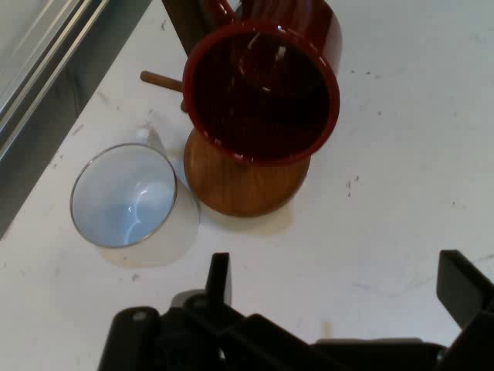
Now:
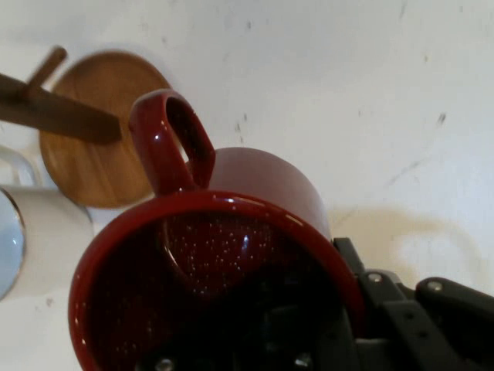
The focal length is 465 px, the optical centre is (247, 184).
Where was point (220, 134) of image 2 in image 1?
[333, 183]
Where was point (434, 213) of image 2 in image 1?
out of view
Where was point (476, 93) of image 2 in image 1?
out of view
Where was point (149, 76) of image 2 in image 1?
hidden
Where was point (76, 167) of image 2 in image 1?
[207, 170]
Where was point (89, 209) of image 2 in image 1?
[201, 208]
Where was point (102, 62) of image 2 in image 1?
hidden
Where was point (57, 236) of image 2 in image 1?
[185, 213]
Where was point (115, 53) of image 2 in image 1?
hidden
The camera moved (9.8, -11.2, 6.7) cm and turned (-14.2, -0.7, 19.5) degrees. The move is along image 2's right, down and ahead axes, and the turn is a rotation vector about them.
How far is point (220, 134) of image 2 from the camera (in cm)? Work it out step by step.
Match in image 1: (333, 183)
Lens distortion: small
Corrected for the turn = (333, 183) rotated by (14.2, 0.7, -19.5) degrees = (317, 36)
Disparity in y = 36 − 134 = -98 px
Pixels from centre = 36 − 184 = -148 px
Depth = (focal length × move down − pixels from centre × move ahead) / disparity = (465 × (-11.2) − (-148) × 6.7) / (-98) = (-5208 − (-991.6)) / (-98) = -4216.4 / (-98) = 43.0 cm
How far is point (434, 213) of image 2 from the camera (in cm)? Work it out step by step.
Match in image 1: out of view, so can't triangulate
Depth ≈ 37.1 cm
